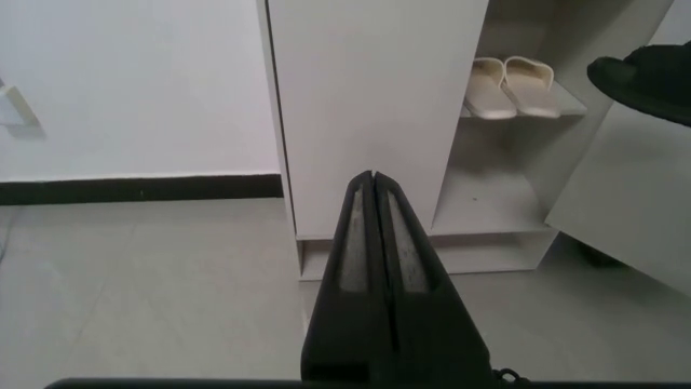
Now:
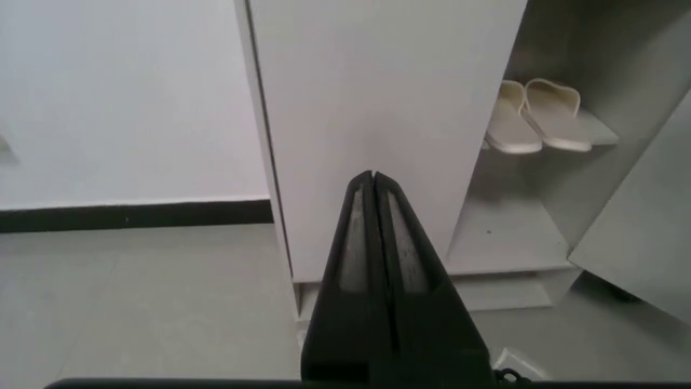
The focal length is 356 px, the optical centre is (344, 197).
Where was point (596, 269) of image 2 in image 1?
[570, 231]
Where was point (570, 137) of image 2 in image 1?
[542, 106]
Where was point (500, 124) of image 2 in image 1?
[480, 95]
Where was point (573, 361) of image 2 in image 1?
[550, 315]
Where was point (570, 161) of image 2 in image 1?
[547, 134]
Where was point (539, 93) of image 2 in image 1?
[517, 70]
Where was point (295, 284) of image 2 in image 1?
[298, 244]
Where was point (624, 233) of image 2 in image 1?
[590, 194]
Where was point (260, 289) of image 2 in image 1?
[266, 253]
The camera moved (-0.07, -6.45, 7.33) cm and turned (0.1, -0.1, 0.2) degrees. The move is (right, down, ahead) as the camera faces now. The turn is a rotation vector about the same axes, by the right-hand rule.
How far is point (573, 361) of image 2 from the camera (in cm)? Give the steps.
Same point in image 1: (550, 315)
Lens distortion: small
Corrected for the turn = (550, 315) rotated by (-0.1, 0.1, -0.2) degrees = (551, 315)
Disparity in y = 315 - 361 = -46 px
Pixels from centre = 315 - 197 = 118 px
Depth = (focal length × move down - pixels from centre × move ahead) / disparity = (356 × (-6.45) - 118 × 7.33) / (-46) = (-2296.2 - 864.94) / (-46) = -3161.14 / (-46) = 68.7 cm
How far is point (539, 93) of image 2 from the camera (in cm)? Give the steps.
Same point in image 1: (517, 70)
Lens distortion: small
Corrected for the turn = (517, 70) rotated by (-0.1, 0.1, -0.2) degrees = (517, 70)
Disparity in y = 70 - 93 = -23 px
Pixels from centre = 70 - 197 = -127 px
Depth = (focal length × move down - pixels from centre × move ahead) / disparity = (356 × (-6.45) - (-127) × 7.33) / (-23) = (-2296.2 - (-930.91)) / (-23) = -1365.29 / (-23) = 59.4 cm
